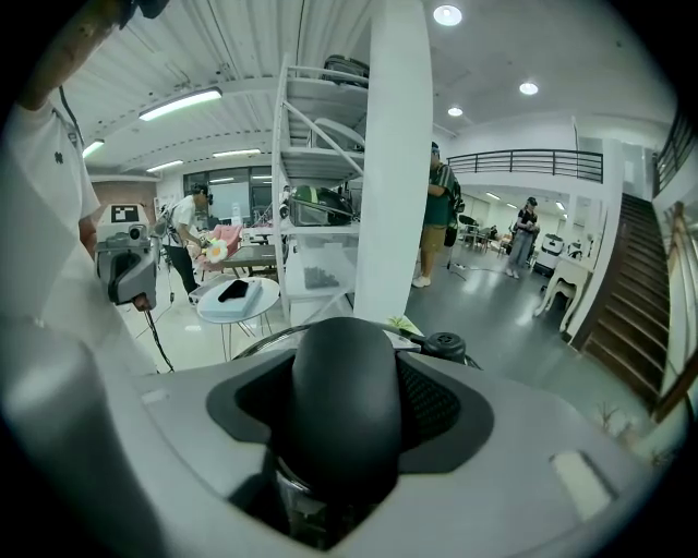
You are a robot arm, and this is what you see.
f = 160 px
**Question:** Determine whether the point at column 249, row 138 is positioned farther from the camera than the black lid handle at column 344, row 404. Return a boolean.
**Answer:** True

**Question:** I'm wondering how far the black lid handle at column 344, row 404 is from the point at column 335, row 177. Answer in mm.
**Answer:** 1775 millimetres

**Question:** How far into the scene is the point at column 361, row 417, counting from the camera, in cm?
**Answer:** 6.6 centimetres

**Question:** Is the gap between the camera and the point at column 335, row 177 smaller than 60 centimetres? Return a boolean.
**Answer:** False

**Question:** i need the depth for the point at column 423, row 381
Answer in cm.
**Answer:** 7.2 centimetres

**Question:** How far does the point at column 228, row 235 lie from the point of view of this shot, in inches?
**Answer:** 100.5 inches

